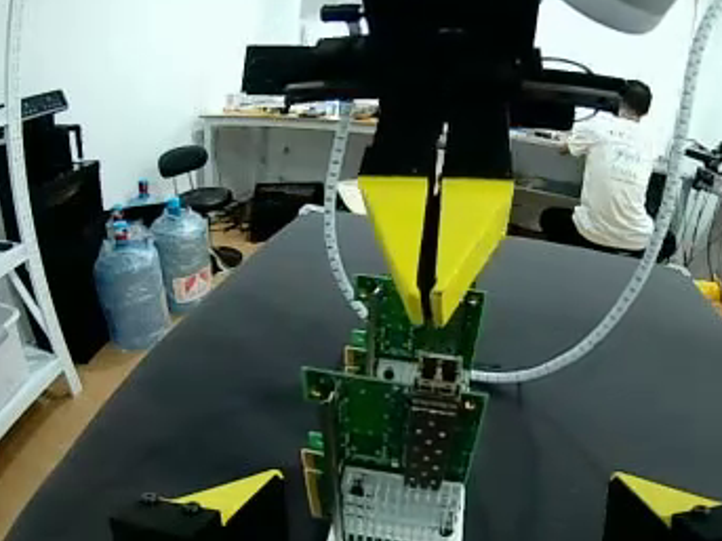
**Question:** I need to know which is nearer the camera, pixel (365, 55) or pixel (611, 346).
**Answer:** pixel (365, 55)

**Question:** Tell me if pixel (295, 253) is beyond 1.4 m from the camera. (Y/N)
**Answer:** N

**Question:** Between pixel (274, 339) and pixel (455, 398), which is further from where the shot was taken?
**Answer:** pixel (274, 339)

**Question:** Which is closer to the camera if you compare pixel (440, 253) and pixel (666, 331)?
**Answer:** pixel (440, 253)

